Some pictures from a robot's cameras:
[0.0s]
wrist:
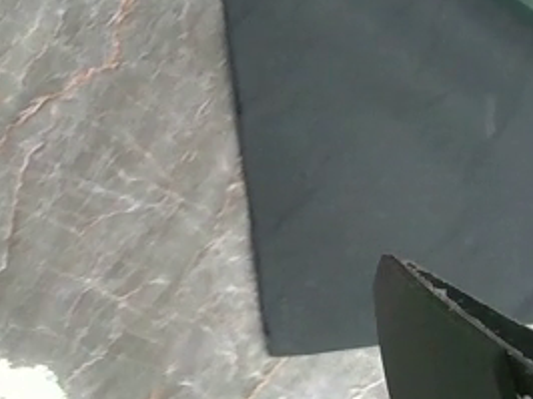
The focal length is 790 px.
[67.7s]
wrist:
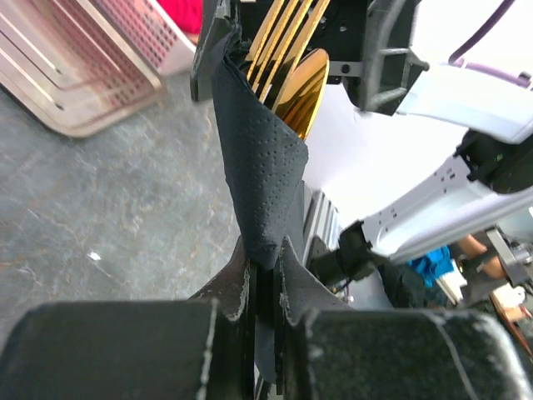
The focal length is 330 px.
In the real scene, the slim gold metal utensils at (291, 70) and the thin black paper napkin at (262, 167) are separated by 34 mm, point to point.
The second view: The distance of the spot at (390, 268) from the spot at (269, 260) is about 887 mm.
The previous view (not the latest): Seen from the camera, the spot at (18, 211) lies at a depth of 292 mm.
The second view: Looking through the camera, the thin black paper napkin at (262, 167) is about 103 mm away.
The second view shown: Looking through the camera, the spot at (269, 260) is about 108 mm away.
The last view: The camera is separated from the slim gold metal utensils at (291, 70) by 107 mm.
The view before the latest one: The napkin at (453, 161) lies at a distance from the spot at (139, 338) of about 143 mm.
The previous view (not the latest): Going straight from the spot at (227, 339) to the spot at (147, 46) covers 118 mm.
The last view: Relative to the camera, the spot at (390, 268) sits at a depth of 912 mm.
